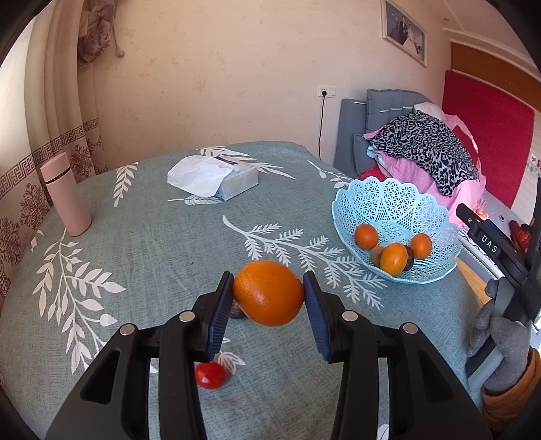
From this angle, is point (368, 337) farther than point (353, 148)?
No

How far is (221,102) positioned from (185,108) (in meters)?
0.221

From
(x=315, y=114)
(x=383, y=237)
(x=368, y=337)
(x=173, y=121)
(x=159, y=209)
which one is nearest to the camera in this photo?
(x=368, y=337)

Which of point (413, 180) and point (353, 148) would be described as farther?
point (353, 148)

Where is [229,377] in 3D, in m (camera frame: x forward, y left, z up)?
(0.156, 0.037, -0.146)

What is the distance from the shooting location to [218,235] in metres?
0.310

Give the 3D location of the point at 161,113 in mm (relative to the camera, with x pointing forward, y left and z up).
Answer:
(942, 598, 618)

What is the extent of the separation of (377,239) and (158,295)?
0.306m

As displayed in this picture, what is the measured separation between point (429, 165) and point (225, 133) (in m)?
1.298

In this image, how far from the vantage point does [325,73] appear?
121.5 centimetres

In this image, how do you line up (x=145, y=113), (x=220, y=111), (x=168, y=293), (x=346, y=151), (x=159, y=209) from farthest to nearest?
(x=346, y=151), (x=220, y=111), (x=145, y=113), (x=159, y=209), (x=168, y=293)

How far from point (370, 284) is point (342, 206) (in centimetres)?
13.0

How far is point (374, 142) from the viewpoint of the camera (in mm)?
1343

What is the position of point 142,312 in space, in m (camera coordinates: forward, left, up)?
(0.198, 0.150, -0.106)

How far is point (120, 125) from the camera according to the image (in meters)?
0.852

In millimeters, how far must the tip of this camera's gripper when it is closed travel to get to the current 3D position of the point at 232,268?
142

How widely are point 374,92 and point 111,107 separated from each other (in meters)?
1.774

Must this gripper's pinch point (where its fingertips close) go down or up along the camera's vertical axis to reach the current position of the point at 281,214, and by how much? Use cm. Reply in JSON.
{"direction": "up", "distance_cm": 5.1}

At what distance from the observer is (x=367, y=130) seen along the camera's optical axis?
1.449 m

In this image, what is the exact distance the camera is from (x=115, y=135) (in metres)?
0.864

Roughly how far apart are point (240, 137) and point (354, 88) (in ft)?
3.567

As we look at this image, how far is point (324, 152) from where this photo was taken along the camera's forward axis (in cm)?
162.9

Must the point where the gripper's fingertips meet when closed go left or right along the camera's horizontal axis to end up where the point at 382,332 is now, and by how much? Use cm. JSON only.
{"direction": "right", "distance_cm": 4.6}

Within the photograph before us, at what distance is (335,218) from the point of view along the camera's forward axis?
11.27 inches

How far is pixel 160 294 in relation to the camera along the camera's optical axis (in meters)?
0.222

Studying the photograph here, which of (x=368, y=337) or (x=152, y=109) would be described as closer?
(x=368, y=337)

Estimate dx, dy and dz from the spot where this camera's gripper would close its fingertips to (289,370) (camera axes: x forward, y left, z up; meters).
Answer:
(0.033, -0.021, -0.107)
